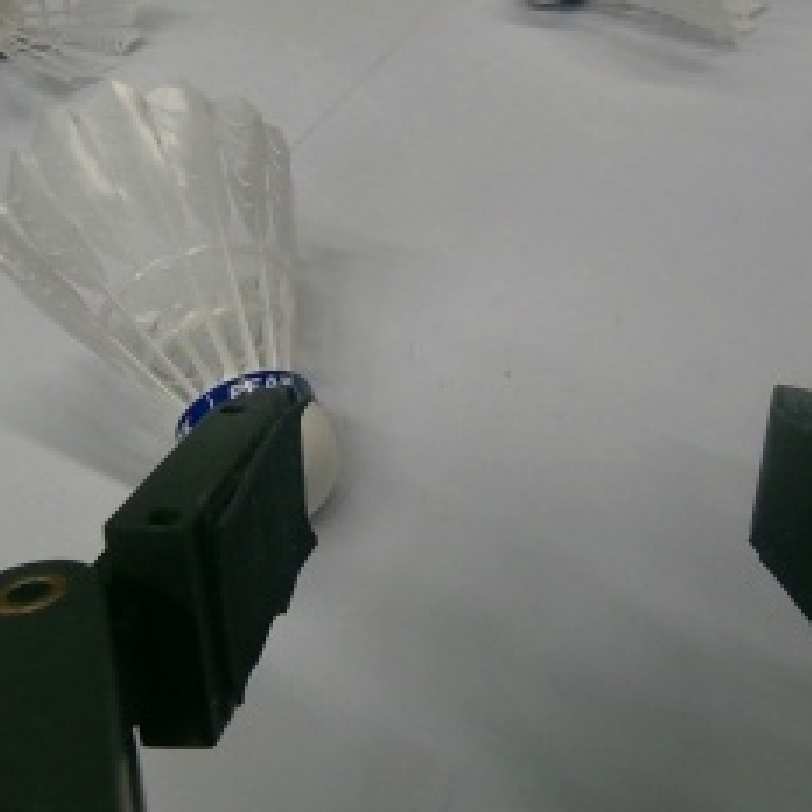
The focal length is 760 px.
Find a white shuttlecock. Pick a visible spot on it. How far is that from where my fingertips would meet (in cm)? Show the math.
Where the fingertips would meet: pixel (531, 464), depth ≈ 11.2 cm
White shuttlecock: pixel (141, 218), depth ≈ 13.6 cm
Forward = object depth − fingertip depth = 13.6 − 11.2 = 2.4 cm
Right of the fingertips ≈ -6.8 cm
Down from the fingertips ≈ -4.3 cm
Total distance = √(forward² + right² + down²) = √(2.4² + (-6.8)² + (-4.3)²) = 8.4 cm
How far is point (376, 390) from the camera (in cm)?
16.0
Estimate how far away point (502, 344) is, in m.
0.163
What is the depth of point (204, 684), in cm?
6.7
